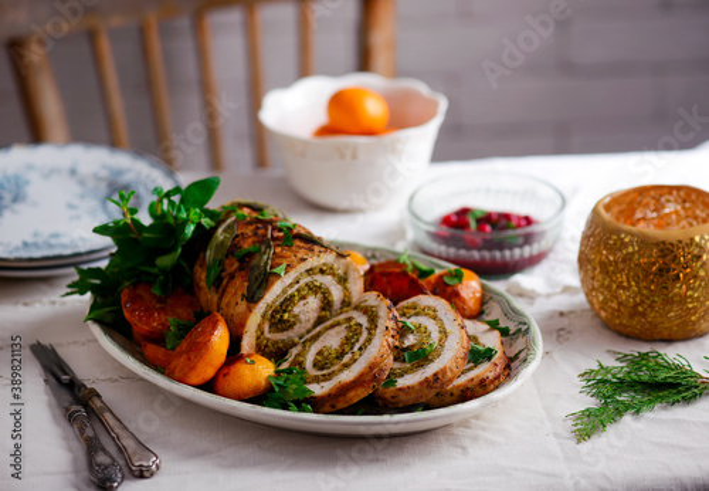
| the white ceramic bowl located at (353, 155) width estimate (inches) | 6.4 |
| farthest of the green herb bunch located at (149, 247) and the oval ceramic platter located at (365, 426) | green herb bunch |
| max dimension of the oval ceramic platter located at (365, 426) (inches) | 12.2 |
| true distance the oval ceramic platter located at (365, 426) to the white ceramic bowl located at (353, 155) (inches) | 16.0 |
